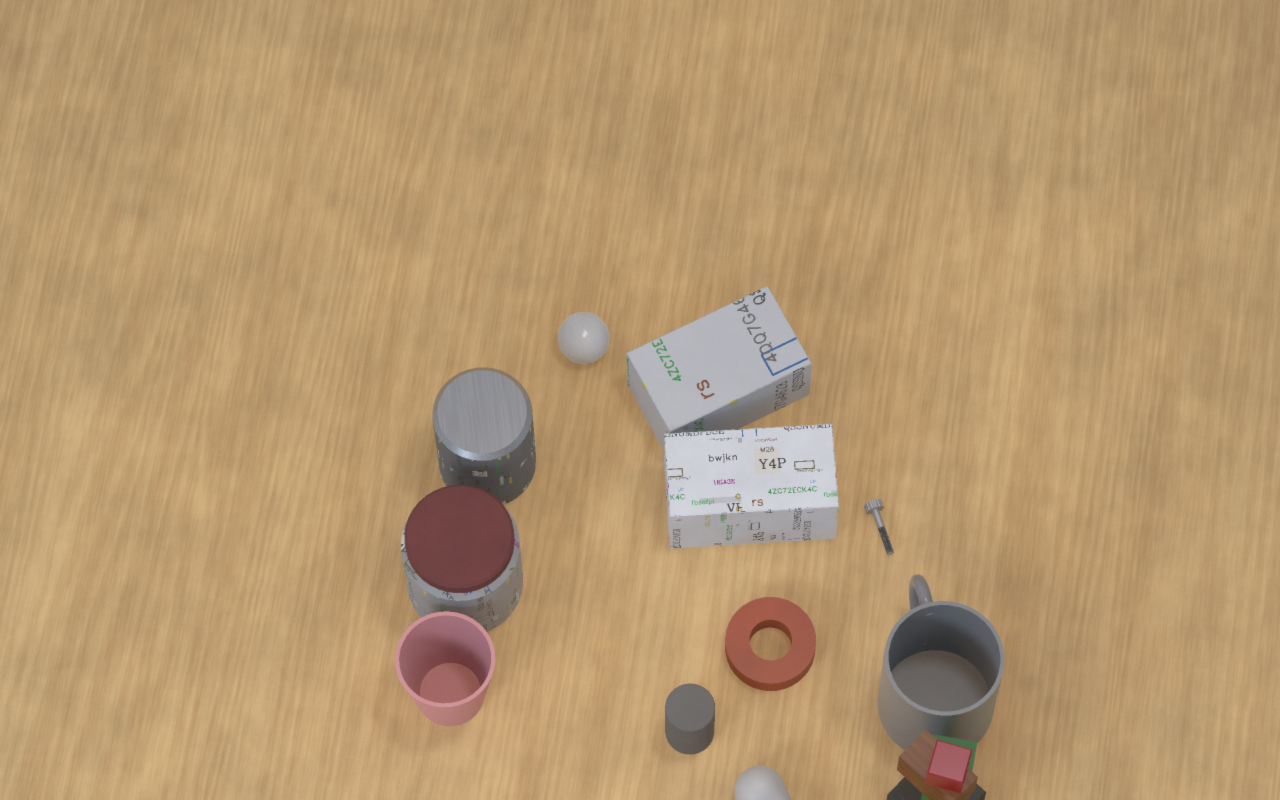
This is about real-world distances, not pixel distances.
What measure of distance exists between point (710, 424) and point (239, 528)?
36.6cm

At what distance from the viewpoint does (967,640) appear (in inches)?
126.86

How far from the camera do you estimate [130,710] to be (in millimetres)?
3255

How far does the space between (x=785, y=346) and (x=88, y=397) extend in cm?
53.8

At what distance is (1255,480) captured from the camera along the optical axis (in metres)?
3.316

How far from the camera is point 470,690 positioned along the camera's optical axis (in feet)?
10.680

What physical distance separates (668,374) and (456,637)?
25.6 cm

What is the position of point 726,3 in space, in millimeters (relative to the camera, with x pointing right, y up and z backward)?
(69, 315, -3466)

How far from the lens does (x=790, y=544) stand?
10.827ft

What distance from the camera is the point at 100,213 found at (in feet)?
11.163

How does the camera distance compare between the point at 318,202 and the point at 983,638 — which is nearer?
the point at 983,638

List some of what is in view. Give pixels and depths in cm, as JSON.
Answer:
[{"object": "cylinder", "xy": [689, 719], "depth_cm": 318.8}]

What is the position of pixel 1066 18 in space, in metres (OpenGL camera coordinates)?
(0.338, 0.303, -3.459)

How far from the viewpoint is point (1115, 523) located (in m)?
3.305

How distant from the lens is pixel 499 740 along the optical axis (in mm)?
3245

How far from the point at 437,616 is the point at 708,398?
26.8 cm
